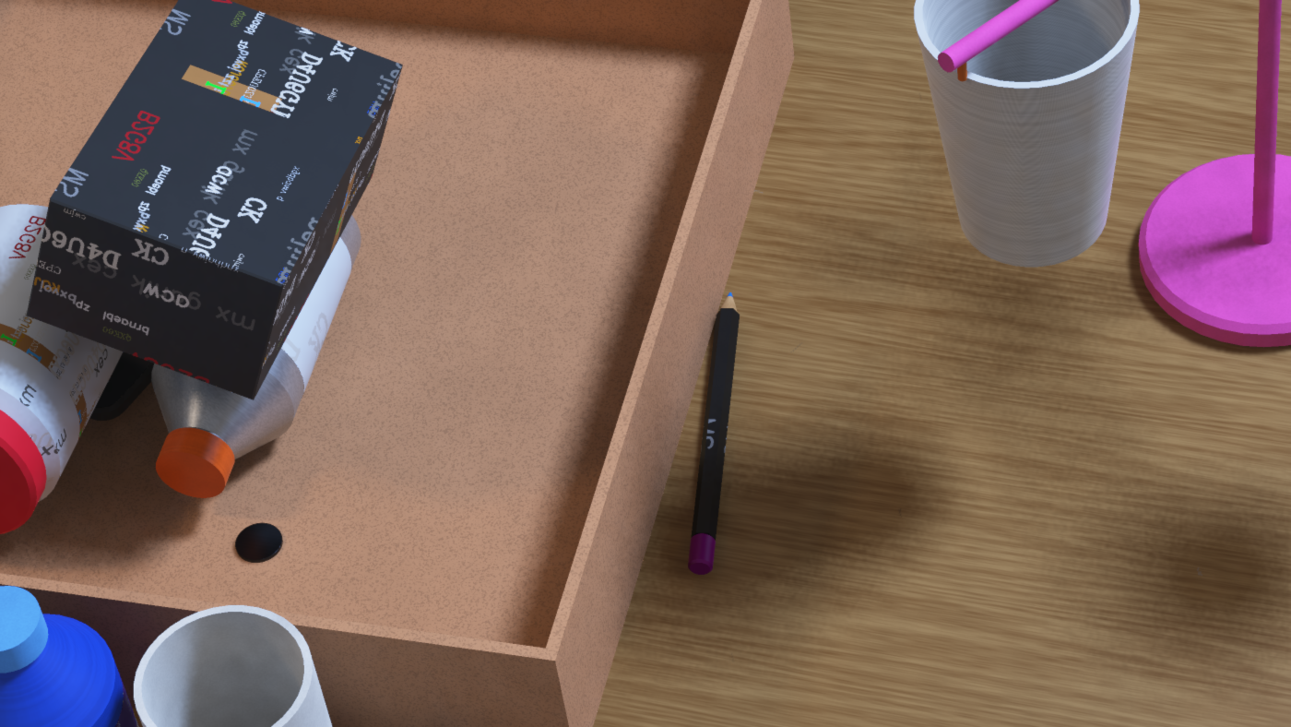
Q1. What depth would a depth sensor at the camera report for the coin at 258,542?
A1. 4.9ft

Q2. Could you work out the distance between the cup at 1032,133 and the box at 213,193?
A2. 1.1ft

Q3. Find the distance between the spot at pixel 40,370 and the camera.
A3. 4.8ft

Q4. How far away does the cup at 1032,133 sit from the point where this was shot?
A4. 4.3ft

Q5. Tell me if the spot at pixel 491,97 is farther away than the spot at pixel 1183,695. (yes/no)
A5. yes

